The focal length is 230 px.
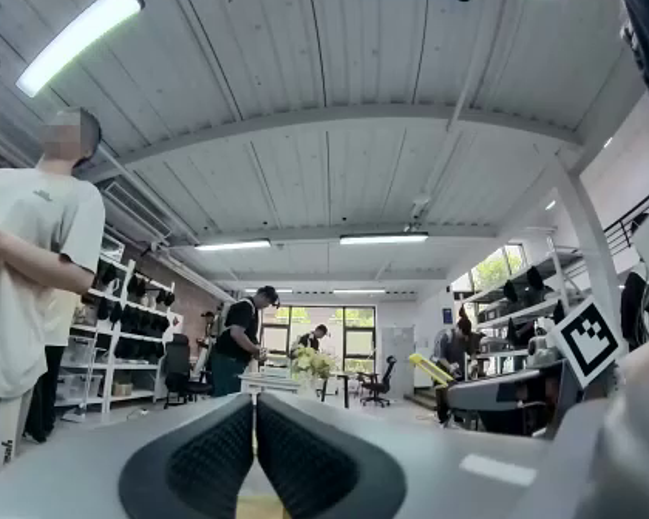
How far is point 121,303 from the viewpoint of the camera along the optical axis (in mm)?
2155

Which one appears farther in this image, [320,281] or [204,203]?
[320,281]

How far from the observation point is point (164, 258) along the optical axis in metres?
3.688

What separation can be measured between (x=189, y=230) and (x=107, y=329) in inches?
79.52

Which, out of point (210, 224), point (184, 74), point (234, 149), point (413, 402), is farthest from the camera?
point (413, 402)

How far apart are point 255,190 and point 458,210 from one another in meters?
2.893

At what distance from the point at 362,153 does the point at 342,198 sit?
764 mm

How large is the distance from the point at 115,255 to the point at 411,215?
13.213 feet

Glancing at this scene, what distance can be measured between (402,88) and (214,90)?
155.6 cm

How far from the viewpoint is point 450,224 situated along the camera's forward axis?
3.795 meters

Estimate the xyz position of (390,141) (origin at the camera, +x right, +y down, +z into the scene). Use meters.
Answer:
(0.698, -1.181, 2.324)

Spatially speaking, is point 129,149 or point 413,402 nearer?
point 129,149

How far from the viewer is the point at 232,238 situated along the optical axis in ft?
12.269

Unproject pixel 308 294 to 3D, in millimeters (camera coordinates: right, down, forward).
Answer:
(-378, 845, 5684)

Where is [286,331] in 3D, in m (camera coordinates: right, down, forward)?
(-0.851, 1.707, 5.327)

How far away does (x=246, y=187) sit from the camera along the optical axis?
9.165ft

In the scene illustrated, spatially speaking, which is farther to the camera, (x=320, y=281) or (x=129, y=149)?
(x=320, y=281)

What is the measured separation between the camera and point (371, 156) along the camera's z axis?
2.503m

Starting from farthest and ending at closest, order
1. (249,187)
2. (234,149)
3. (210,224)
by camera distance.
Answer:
(210,224) → (249,187) → (234,149)

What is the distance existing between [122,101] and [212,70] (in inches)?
36.07

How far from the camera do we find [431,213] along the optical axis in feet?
11.545

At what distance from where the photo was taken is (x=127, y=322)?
225.7 cm

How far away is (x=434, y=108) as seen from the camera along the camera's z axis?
187.6 centimetres
